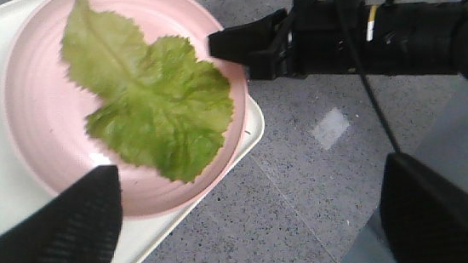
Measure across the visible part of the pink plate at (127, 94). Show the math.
True span ~ 20.6 cm
Opposite edges: (9, 57), (242, 131)
Span in the image = sqrt((242 - 9)**2 + (131 - 57)**2) = 244 px
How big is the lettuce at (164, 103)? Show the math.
True span ~ 14.4 cm
Opposite edges: (69, 65), (225, 128)
Span in the image = sqrt((225 - 69)**2 + (128 - 65)**2) = 168 px
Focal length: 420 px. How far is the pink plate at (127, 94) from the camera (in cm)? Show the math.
Distance from the camera = focal length * true span / span in the image = 420 * 20.6 / 244 = 35.5 cm
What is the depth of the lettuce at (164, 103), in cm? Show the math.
Distance from the camera = focal length * true span / span in the image = 420 * 14.4 / 168 = 36.0 cm
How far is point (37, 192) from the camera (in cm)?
35.1
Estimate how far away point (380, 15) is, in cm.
32.4
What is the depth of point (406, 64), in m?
0.325
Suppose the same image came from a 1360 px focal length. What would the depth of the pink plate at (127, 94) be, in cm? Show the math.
Distance from the camera = focal length * true span / span in the image = 1360 * 20.6 / 244 = 114.8 cm
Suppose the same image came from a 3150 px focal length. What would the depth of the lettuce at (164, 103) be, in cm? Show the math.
Distance from the camera = focal length * true span / span in the image = 3150 * 14.4 / 168 = 270.0 cm
